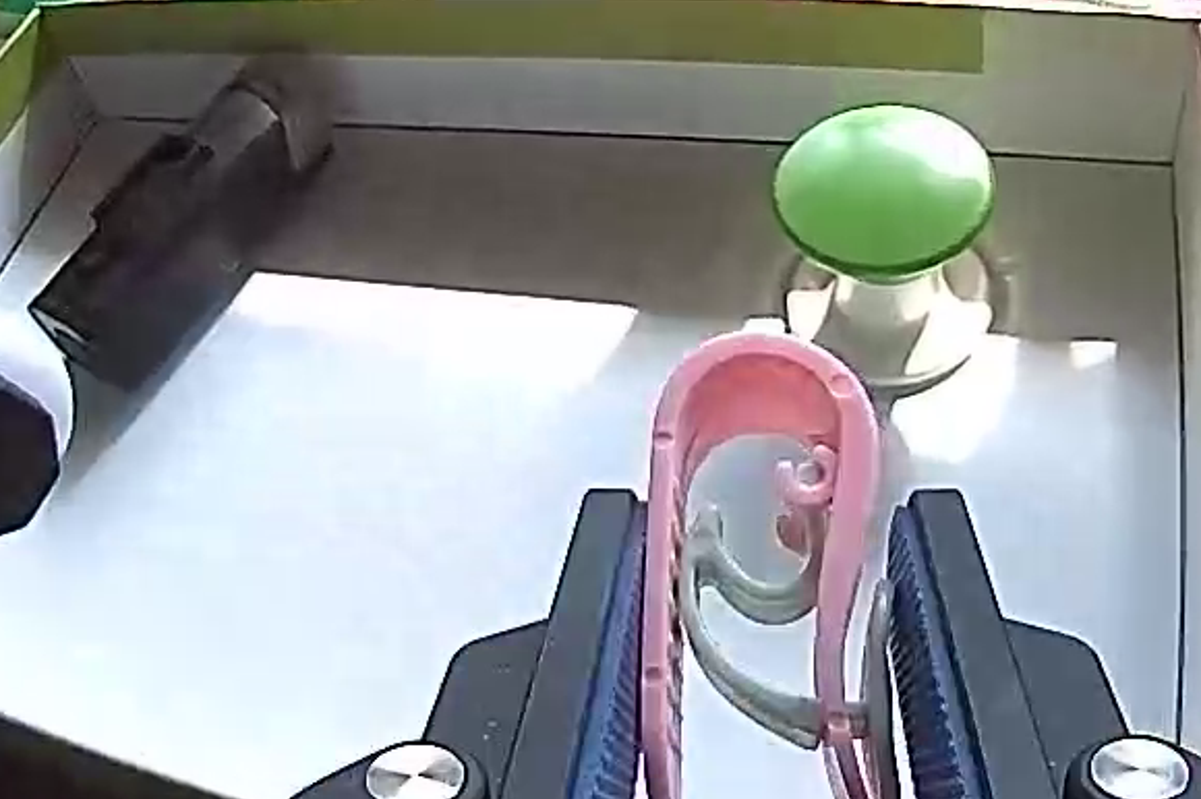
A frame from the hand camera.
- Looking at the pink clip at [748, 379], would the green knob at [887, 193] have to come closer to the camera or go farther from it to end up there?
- closer
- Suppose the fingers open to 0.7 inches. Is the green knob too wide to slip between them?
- yes
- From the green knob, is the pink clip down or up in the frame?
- down
